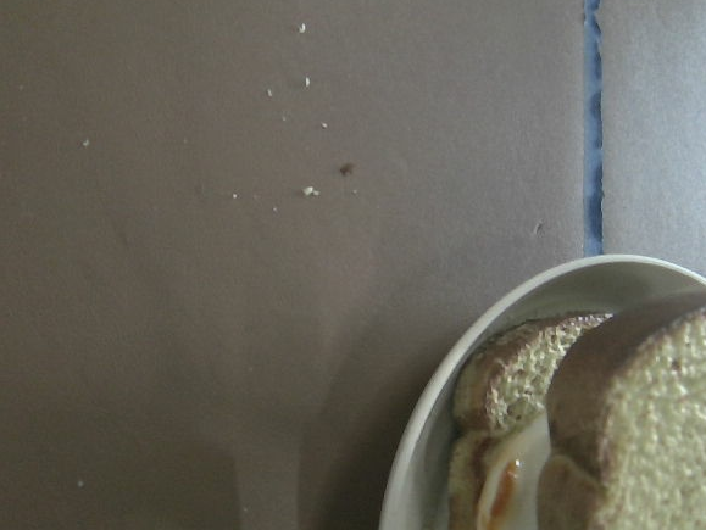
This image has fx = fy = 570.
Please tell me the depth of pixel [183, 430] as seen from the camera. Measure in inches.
around 6.4 in
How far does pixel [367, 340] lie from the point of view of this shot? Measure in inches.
around 7.4 in
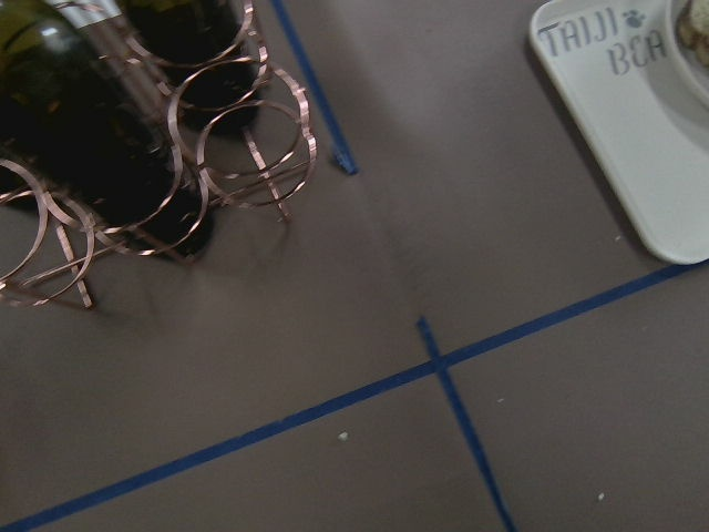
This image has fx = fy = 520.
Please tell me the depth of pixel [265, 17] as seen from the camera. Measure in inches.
around 18.5 in
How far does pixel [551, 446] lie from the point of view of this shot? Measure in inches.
around 15.7 in
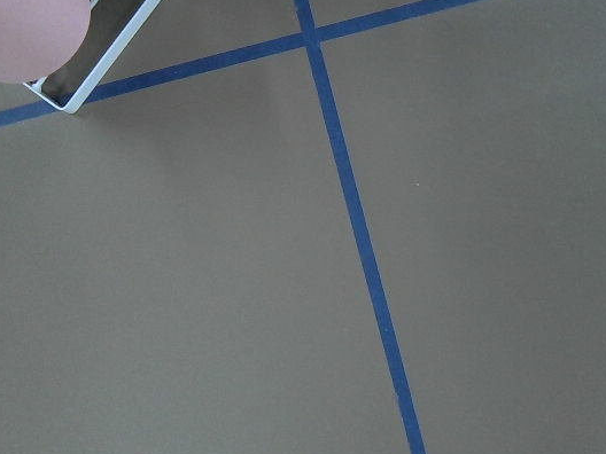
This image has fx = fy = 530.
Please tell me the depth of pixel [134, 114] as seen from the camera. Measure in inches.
around 14.3 in
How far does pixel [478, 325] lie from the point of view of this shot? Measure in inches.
around 14.2 in
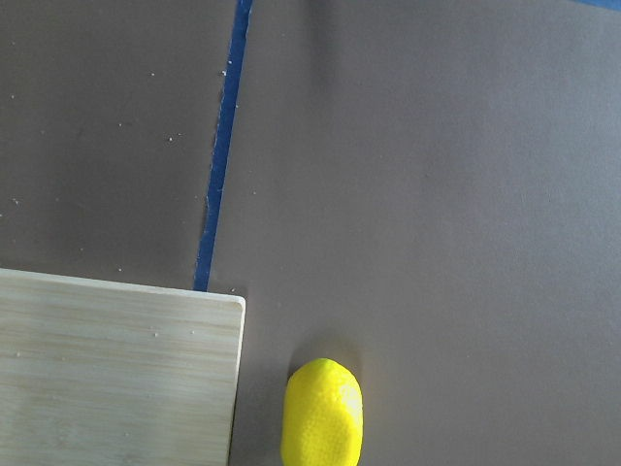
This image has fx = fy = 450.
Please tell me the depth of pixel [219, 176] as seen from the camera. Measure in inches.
around 12.1 in
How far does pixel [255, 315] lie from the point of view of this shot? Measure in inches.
around 12.5 in
